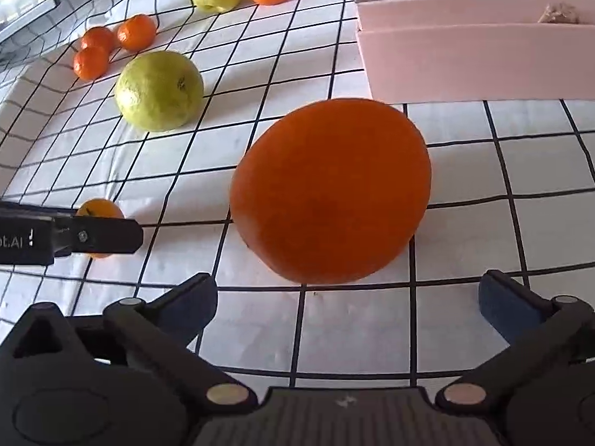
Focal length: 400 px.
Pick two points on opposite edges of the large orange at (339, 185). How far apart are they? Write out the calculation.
Real size ~ 7.6 cm
Edges: (263, 262), (407, 118)
Size in pixels = sqrt((407 - 263)**2 + (262 - 118)**2) = 204 px
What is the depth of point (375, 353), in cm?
14.8
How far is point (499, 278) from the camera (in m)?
0.113
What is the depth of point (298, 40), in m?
0.317
